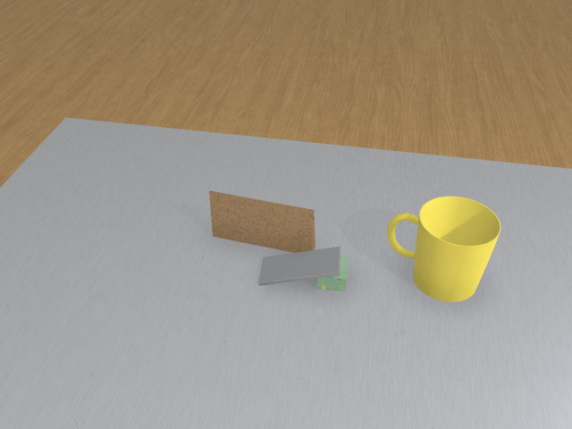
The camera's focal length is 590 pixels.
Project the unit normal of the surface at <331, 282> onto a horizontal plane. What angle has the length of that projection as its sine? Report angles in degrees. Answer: 89 deg
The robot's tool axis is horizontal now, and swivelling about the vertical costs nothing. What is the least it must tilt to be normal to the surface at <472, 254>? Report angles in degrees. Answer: 3 deg
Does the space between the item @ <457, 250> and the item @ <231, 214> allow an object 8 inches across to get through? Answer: no
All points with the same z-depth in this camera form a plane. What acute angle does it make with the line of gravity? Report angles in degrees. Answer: 39 deg
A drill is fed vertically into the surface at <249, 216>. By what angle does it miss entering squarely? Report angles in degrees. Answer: 90 deg
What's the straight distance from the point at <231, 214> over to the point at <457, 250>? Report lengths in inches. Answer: 12 inches
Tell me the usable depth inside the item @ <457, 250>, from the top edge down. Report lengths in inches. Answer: 4 inches
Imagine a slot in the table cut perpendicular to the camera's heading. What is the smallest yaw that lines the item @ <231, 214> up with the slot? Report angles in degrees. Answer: 16 deg
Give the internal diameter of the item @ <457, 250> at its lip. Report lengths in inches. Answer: 4 inches
